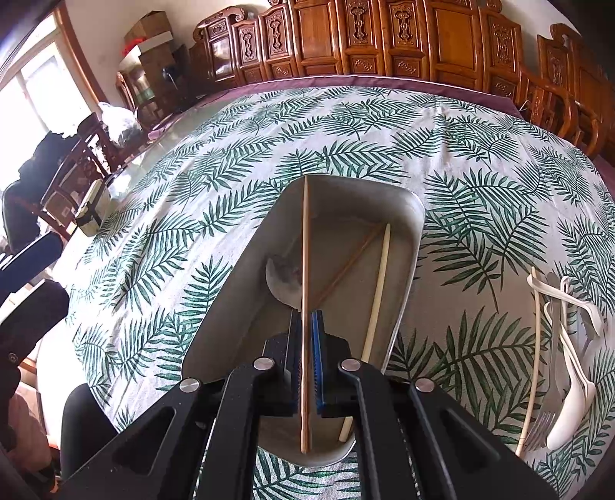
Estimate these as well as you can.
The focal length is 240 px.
point x=235, y=396 depth: 6.2 centimetres
farther from camera (point x=384, y=288 vs point x=228, y=210): point x=228, y=210
point x=331, y=178 compared to point x=358, y=134, nearer: point x=331, y=178
Euclidean point x=235, y=396–point x=384, y=288: 15.9 centimetres
distance camera to point x=128, y=169: 56.1 centimetres
point x=394, y=200 distance from lens: 18.8 centimetres
